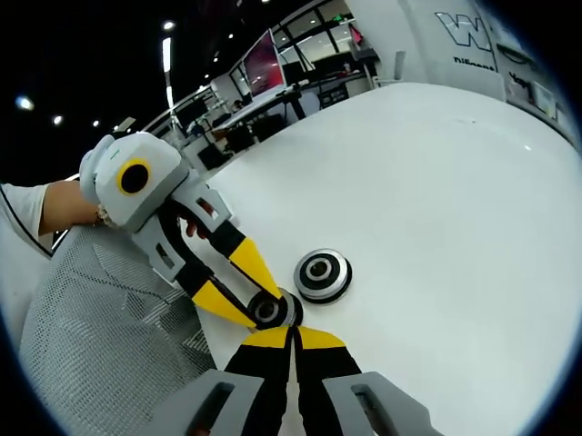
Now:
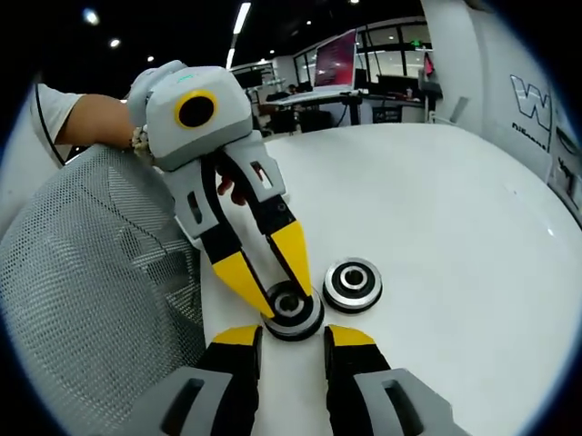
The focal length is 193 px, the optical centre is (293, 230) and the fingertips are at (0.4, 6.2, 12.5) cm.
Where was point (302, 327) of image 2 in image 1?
[283, 327]
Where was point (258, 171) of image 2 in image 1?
[204, 205]
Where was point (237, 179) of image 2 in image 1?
[192, 218]
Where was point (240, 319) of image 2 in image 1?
[238, 337]
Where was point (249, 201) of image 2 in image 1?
[205, 234]
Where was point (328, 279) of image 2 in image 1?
[297, 277]
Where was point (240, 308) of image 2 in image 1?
[234, 328]
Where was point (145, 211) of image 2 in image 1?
[135, 273]
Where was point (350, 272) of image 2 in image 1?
[314, 266]
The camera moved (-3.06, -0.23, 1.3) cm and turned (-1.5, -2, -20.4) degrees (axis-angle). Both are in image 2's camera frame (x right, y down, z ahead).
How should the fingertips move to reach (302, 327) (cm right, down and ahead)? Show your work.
Match in image 1: (283, 327)
Lens distortion: too large to triangulate
Depth ≈ 11.3 cm
Right of the camera ≈ 0.6 cm
Down from the camera ≈ 6.2 cm
Offset = (right, down, depth) - fingertips = (0.6, 6.2, 11.3) - (0.4, 6.2, 12.5) = (0.2, 0.0, -1.2) cm
Between the fingers? yes
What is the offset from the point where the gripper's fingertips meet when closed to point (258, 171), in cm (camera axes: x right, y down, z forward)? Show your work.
Match in image 1: (204, 205)
Lens distortion: too large to triangulate
Depth ≈ 13.7 cm
Right of the camera ≈ -2.6 cm
Down from the camera ≈ -4.4 cm
Offset = (right, down, depth) - fingertips = (-2.6, -4.4, 13.7) - (0.4, 6.2, 12.5) = (-3.0, -10.6, 1.2) cm
Between the fingers? no
